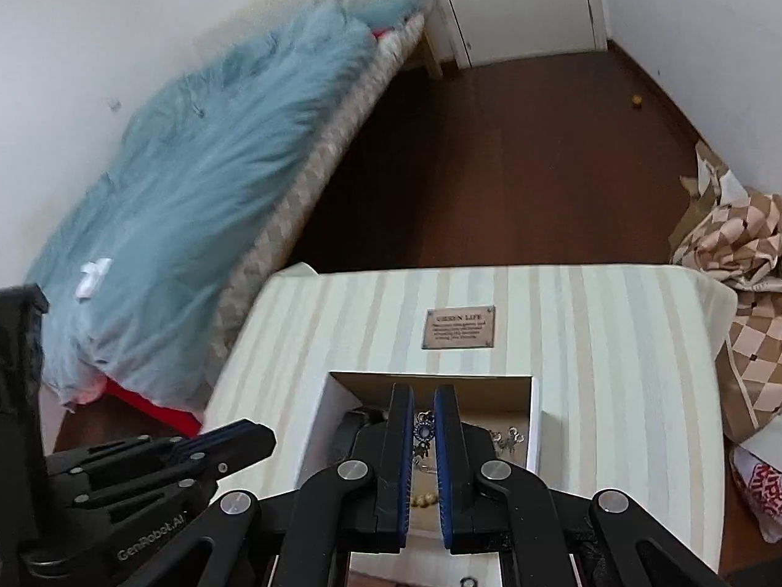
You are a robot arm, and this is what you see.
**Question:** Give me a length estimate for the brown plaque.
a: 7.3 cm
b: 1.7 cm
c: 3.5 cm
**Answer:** a: 7.3 cm

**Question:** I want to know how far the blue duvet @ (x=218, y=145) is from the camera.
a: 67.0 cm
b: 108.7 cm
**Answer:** a: 67.0 cm

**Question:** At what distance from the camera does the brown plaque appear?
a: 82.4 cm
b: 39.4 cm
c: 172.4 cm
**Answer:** b: 39.4 cm

